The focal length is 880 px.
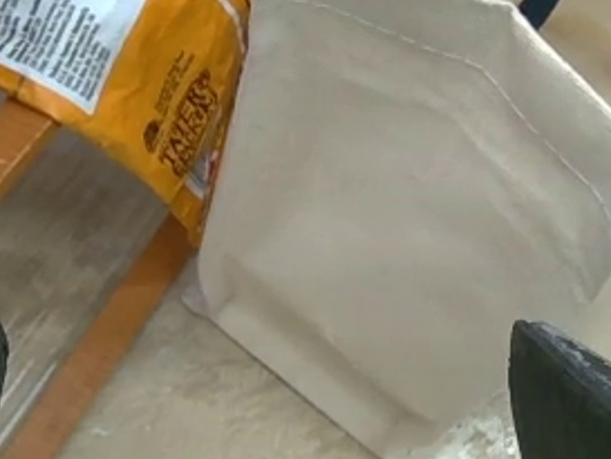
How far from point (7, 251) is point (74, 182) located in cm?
5.4

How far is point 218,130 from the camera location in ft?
1.24

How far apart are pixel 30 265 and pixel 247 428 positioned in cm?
13.9

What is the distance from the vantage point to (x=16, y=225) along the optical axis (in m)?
0.46

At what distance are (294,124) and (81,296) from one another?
0.19 metres

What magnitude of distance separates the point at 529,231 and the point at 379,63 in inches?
2.88

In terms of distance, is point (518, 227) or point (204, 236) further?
point (204, 236)

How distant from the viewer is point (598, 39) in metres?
0.58

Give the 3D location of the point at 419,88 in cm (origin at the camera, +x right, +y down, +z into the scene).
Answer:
(3.6, -4.4, 27.1)

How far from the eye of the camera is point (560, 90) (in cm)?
24.1

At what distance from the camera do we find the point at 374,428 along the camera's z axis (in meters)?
0.44

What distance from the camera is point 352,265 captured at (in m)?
0.35

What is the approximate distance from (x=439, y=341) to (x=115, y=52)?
170mm

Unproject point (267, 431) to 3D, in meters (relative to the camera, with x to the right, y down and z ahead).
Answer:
(-0.019, 0.099, 0.433)

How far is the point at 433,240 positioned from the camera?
0.32 metres

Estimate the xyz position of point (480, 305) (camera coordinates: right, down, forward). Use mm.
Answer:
(64, 28, 324)

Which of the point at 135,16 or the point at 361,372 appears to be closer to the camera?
the point at 135,16

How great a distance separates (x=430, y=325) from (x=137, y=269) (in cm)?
15.9

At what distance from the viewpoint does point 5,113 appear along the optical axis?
307 millimetres

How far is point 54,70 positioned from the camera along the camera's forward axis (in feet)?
1.01

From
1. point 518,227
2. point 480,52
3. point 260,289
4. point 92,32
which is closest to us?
point 480,52

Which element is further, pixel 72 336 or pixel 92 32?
pixel 72 336

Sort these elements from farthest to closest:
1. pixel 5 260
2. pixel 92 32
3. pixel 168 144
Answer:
pixel 5 260 > pixel 168 144 > pixel 92 32
